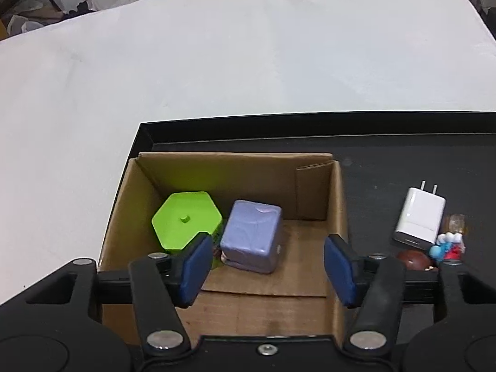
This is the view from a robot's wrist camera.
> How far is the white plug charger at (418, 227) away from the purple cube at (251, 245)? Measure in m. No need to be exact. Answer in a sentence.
The distance from the white plug charger at (418, 227) to the purple cube at (251, 245) is 0.13 metres.
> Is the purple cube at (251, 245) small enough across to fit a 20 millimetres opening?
No
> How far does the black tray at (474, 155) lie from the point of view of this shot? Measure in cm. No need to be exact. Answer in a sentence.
From where the picture was taken, the black tray at (474, 155) is about 30 centimetres away.
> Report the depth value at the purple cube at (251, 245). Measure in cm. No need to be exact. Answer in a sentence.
From where the picture was taken, the purple cube at (251, 245) is about 23 centimetres away.
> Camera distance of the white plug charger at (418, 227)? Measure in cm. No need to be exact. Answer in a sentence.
The white plug charger at (418, 227) lies at roughly 25 centimetres from the camera.
